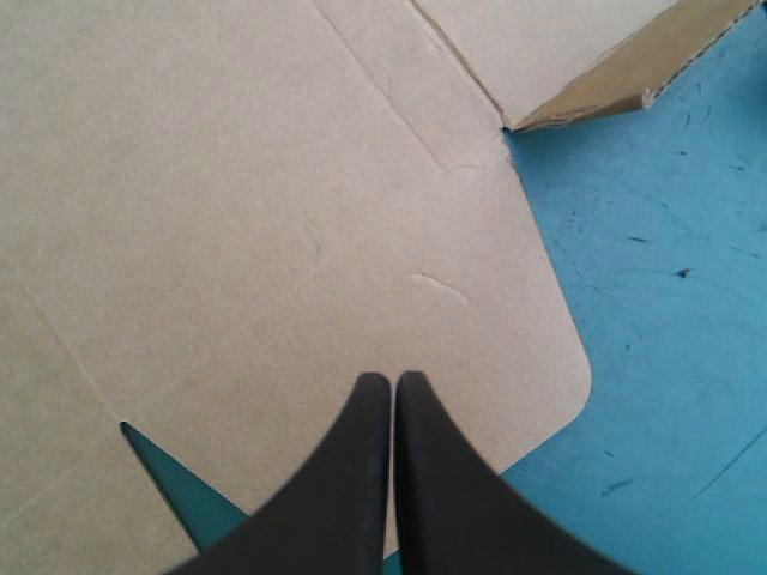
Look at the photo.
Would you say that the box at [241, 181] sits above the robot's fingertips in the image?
yes
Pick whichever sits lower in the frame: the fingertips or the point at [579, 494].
the point at [579, 494]
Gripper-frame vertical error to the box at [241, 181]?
2.3 centimetres up
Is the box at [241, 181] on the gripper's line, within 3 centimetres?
no
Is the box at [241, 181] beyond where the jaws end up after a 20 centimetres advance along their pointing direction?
no
